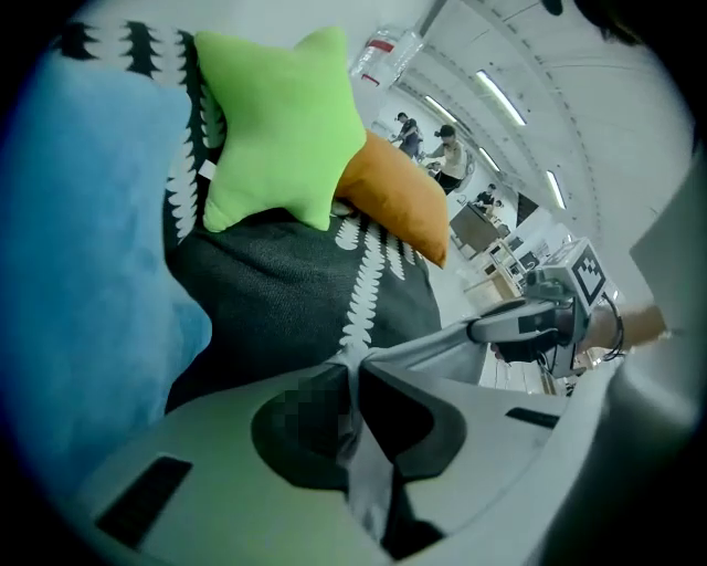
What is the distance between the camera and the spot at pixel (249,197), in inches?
Somewhere near 7.0 inches.

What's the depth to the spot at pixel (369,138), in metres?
Roughly 0.281 metres from the viewpoint.

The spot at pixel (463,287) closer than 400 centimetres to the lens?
Yes.

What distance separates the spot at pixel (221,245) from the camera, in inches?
About 7.0 inches.

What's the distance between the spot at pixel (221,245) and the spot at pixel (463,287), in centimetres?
I get 213.2 centimetres.

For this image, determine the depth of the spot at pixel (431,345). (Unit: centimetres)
Roughly 15.2 centimetres from the viewpoint.

